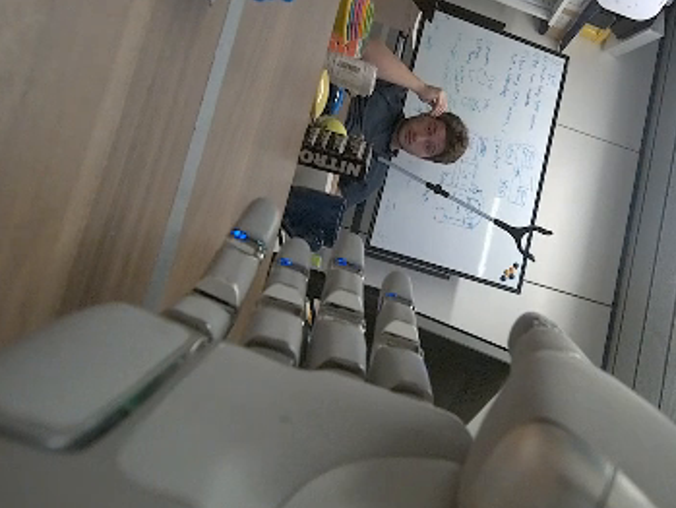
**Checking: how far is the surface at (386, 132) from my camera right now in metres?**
1.69 metres.

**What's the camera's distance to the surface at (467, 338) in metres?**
0.75 metres.

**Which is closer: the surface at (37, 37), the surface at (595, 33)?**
The surface at (37, 37).

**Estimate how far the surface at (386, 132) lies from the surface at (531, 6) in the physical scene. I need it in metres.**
1.21 metres.

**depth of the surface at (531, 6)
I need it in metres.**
2.14 metres.

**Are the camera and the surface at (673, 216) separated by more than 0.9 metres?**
Yes.

